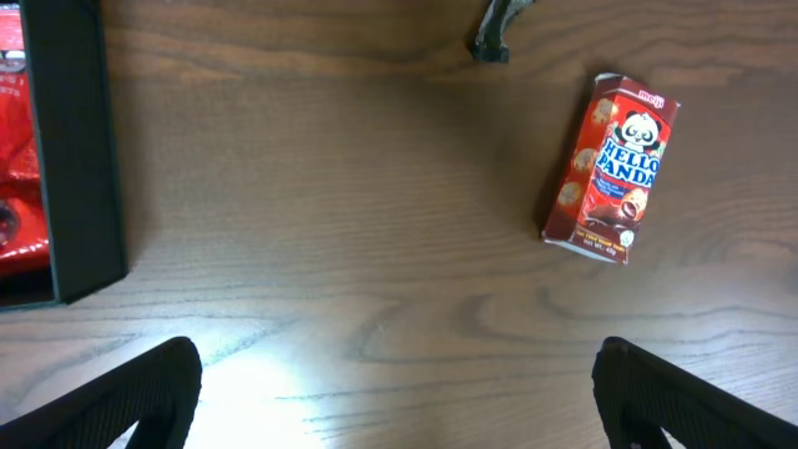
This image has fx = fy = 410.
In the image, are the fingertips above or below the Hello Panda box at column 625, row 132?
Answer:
below
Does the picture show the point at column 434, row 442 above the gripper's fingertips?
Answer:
no
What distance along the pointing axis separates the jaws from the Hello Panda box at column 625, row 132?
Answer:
25.3 centimetres
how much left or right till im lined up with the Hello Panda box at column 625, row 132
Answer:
18.3 centimetres right
